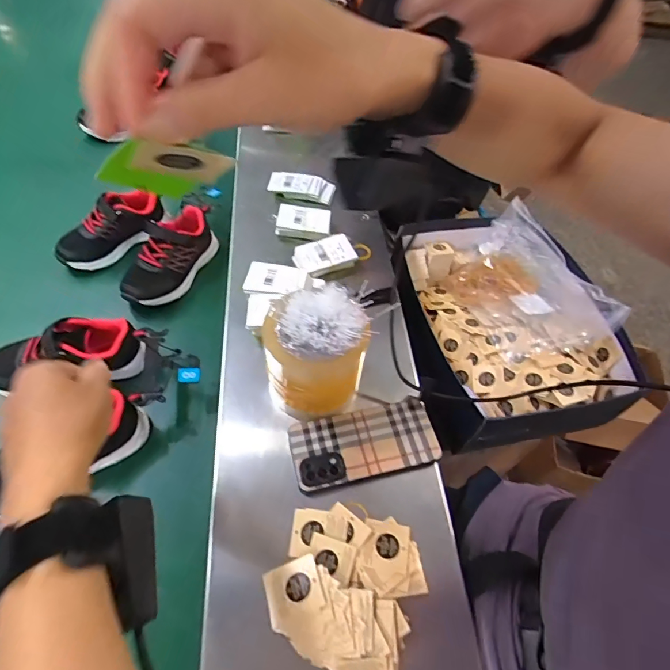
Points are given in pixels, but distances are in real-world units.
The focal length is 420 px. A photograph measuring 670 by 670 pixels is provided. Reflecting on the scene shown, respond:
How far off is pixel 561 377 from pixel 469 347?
0.441 ft

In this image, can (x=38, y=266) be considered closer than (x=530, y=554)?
No

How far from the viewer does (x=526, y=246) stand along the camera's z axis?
730 millimetres

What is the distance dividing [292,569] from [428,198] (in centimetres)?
57.9

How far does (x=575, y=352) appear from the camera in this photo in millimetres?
631

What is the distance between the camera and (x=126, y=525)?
24.2 centimetres

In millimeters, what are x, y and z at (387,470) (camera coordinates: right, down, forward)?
(56, 144, 442)

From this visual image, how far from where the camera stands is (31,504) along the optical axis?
0.642 feet

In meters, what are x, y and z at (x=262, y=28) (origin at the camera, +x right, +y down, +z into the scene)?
(-0.027, -0.114, 0.155)

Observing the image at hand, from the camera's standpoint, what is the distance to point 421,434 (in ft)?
1.539

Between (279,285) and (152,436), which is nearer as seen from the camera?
(152,436)

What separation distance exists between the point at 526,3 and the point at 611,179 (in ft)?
0.425

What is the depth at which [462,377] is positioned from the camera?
647mm

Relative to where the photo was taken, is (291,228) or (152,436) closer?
(152,436)

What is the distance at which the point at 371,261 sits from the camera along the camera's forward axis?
60.8 centimetres

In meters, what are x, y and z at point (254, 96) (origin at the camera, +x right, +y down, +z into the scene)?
(-0.032, -0.093, 0.164)

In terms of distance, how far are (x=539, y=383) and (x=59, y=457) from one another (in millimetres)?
579

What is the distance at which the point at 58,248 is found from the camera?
1.917 feet

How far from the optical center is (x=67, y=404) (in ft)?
0.822

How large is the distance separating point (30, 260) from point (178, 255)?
0.200 meters

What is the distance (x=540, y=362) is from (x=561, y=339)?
57mm

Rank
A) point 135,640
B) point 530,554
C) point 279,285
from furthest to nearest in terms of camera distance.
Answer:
1. point 279,285
2. point 530,554
3. point 135,640

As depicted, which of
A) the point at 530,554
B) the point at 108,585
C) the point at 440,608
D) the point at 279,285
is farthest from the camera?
the point at 440,608
